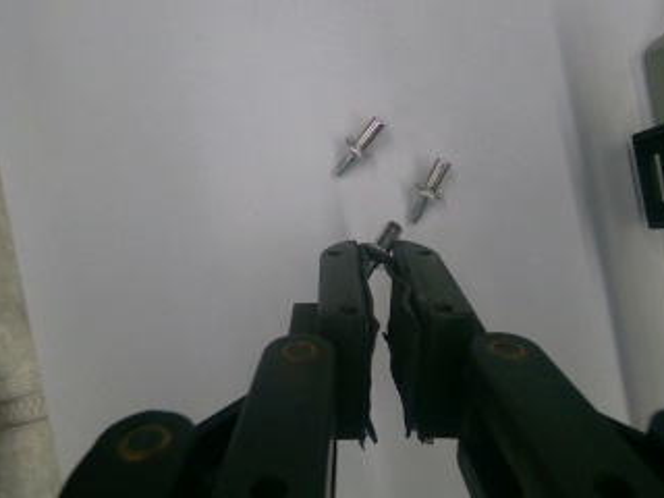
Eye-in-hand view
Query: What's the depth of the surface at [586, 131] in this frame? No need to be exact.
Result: Roughly 13 cm
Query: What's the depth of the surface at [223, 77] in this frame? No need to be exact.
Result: Roughly 13 cm
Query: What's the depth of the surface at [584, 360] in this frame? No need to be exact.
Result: Roughly 13 cm
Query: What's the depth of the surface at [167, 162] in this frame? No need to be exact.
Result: Roughly 13 cm
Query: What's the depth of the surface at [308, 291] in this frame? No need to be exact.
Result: Roughly 13 cm
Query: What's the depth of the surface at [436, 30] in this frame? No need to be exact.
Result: Roughly 13 cm
